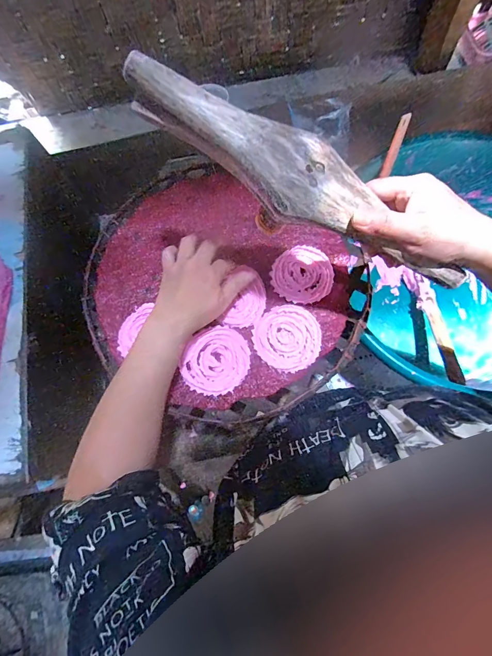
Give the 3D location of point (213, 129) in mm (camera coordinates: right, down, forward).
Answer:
(-25, -151, 260)

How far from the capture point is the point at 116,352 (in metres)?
0.442

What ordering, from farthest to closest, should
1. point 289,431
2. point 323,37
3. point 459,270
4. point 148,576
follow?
point 323,37 → point 289,431 → point 459,270 → point 148,576

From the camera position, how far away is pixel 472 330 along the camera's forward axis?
2.067 ft

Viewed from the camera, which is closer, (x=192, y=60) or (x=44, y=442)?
(x=44, y=442)

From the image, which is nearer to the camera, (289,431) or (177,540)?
(177,540)

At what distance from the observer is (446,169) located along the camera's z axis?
617mm

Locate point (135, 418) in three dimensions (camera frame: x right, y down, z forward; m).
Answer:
(-0.109, 0.089, 0.338)

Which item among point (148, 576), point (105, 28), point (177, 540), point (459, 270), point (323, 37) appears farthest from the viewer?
point (323, 37)

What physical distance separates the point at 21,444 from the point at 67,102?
679 millimetres

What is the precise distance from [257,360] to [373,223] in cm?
21.9

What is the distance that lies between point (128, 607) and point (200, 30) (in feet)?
2.644

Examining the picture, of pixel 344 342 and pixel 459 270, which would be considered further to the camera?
pixel 344 342

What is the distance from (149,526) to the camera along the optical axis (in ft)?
0.874

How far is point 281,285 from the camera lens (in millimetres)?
455

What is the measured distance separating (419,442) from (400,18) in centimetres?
75.3

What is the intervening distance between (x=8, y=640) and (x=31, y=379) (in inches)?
26.55

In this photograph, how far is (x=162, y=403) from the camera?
36.7cm

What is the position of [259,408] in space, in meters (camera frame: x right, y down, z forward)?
(0.017, 0.098, 0.414)

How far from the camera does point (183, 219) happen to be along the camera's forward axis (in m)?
0.504

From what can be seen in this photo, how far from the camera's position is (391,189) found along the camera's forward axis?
29.3cm

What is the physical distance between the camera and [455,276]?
0.298m

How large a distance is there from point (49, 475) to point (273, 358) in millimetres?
301
